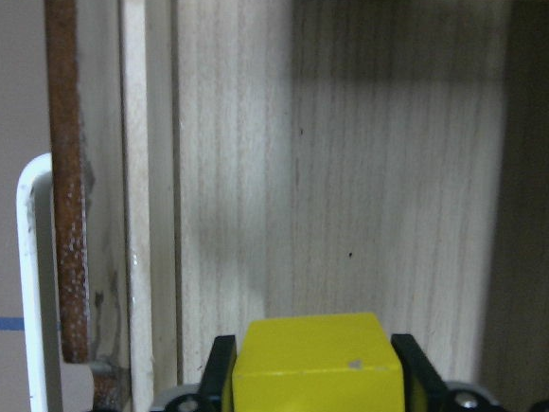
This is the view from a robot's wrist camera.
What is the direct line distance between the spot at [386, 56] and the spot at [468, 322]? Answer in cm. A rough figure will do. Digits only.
13
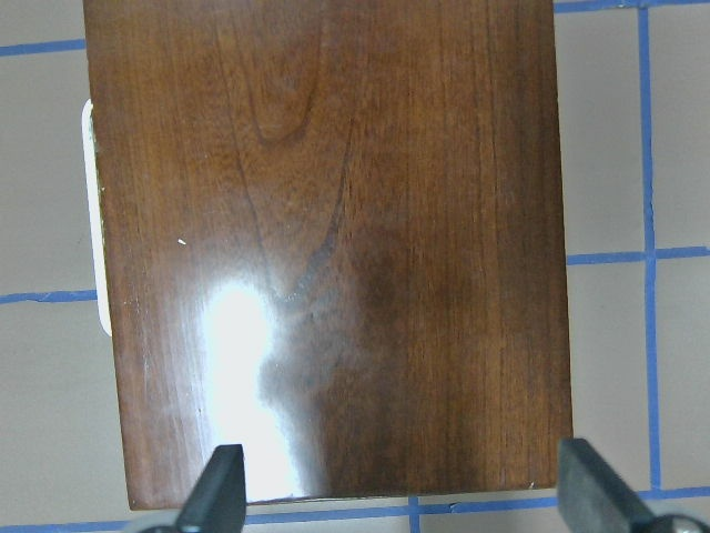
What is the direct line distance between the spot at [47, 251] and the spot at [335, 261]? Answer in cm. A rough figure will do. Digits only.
37
